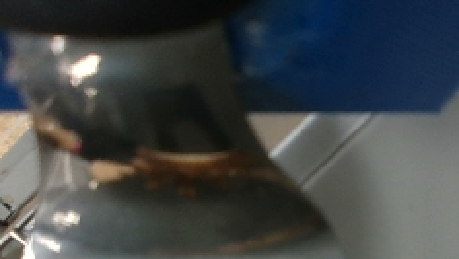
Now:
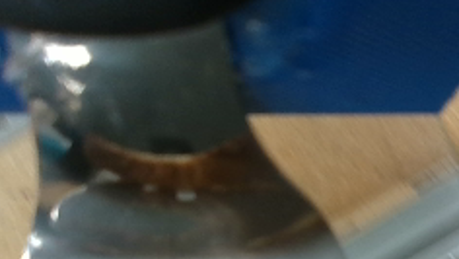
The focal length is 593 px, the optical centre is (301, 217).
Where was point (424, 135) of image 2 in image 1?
out of view
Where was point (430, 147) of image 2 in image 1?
out of view
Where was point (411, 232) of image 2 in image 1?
out of view
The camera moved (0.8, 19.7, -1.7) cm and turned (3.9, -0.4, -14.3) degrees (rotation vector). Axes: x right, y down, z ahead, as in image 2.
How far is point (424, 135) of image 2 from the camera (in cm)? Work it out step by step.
Match in image 1: out of view, so can't triangulate
Depth ≈ 37.6 cm
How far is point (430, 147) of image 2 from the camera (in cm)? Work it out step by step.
Match in image 1: out of view, so can't triangulate
Depth ≈ 37.5 cm
